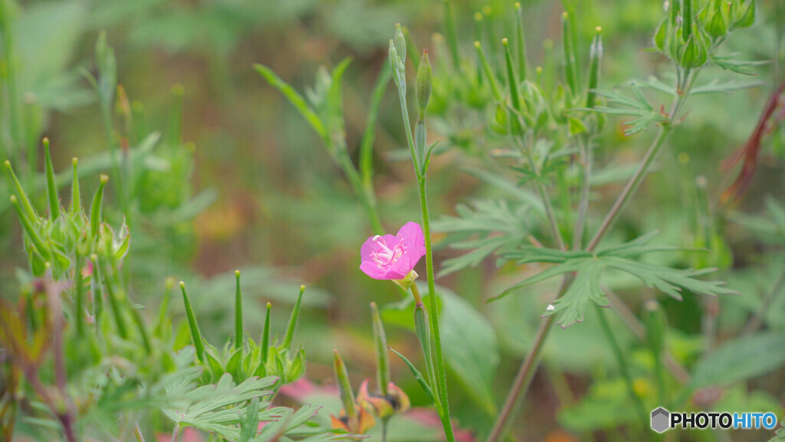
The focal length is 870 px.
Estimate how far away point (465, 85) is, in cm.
22.8
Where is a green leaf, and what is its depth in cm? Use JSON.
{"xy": [596, 267], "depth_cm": 17.5}
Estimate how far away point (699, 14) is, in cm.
17.0
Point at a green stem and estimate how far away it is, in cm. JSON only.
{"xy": [643, 164], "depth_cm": 18.2}
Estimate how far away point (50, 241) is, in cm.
14.8
